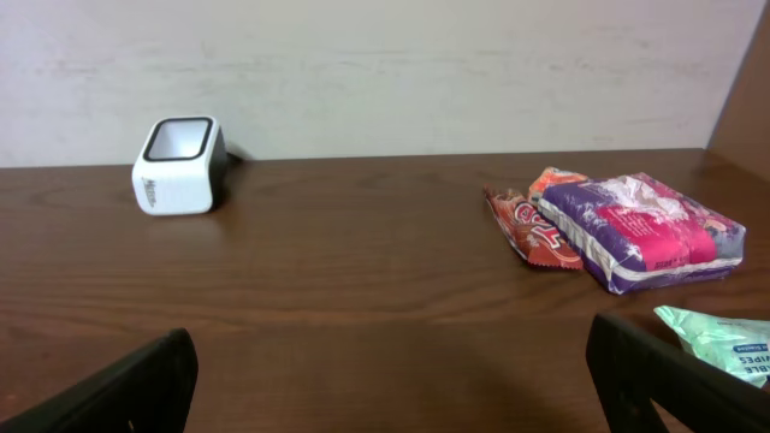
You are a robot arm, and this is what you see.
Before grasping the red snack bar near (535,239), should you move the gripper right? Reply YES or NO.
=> YES.
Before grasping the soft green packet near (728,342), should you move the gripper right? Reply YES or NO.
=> YES.
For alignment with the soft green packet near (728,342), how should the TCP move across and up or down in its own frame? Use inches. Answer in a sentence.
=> To center the soft green packet near (728,342) on the tool axis, the gripper moves 8.8 inches right and 4.3 inches down.
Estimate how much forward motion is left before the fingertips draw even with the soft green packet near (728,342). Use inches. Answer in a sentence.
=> Along the gripper's pointing direction, the soft green packet near (728,342) lies ahead of the fingertips by 4.9 inches.
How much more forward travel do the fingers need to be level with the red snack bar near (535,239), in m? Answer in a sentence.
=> Looking down the gripper's axis, the fingertips are behind the red snack bar near (535,239) by 0.259 meters.
